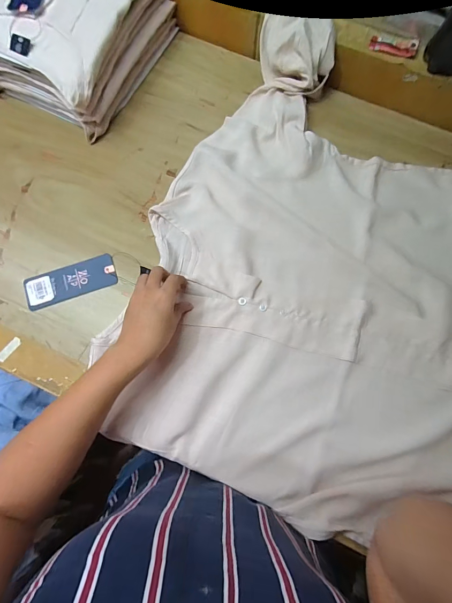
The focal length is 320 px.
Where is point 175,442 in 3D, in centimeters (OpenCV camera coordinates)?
(-5.9, 16.7, 38.2)

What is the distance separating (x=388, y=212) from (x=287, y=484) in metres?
0.394

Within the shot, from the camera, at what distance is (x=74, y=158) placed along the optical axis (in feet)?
1.618

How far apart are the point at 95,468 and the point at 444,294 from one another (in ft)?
3.897

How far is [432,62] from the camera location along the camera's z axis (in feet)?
1.503

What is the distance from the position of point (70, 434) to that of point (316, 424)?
27.0 centimetres

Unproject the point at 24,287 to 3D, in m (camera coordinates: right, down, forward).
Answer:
(-0.269, -0.019, 0.431)

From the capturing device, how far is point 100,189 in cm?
47.9

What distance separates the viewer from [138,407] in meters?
0.393

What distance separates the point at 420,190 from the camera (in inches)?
18.88

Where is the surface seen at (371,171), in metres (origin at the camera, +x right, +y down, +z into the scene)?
(0.217, -0.195, 0.484)

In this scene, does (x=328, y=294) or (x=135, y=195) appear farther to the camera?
(x=135, y=195)

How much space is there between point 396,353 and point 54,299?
0.453m

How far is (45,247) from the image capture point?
1.476 feet

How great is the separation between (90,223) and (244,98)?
317 mm

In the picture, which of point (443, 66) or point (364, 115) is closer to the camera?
point (443, 66)

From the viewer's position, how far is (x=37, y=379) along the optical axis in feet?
1.320

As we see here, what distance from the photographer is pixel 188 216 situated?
465 millimetres

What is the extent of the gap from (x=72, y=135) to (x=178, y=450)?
488 millimetres

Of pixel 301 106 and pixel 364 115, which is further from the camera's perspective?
pixel 364 115

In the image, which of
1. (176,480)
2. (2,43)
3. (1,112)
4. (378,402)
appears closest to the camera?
(176,480)

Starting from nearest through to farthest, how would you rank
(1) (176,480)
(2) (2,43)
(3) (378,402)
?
(1) (176,480), (3) (378,402), (2) (2,43)

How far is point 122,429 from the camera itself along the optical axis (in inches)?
15.18
